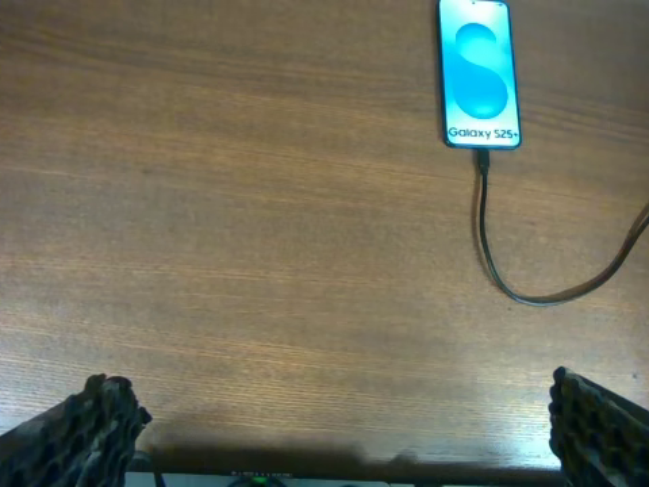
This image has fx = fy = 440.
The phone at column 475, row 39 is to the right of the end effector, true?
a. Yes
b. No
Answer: a
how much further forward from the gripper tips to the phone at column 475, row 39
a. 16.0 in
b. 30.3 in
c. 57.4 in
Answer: a
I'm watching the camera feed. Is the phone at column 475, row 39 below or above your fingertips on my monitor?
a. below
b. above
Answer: b
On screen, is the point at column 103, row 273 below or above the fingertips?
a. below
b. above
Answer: b
